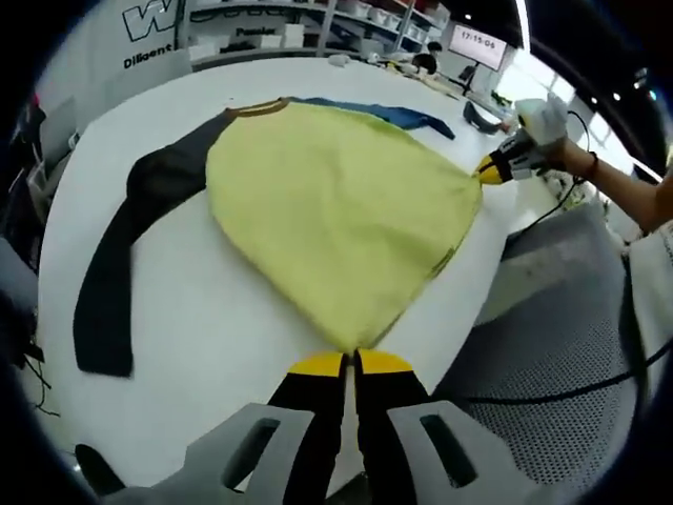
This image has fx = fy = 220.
1. I want to know how far the spot at pixel (153, 277) is from the camera.
14.7 cm
2. I'm trying to tell which is farther from the camera, the spot at pixel (491, 282) or the spot at pixel (343, 277).
the spot at pixel (491, 282)
3. The spot at pixel (153, 277) is how far from the spot at pixel (404, 417)?
21.3 cm
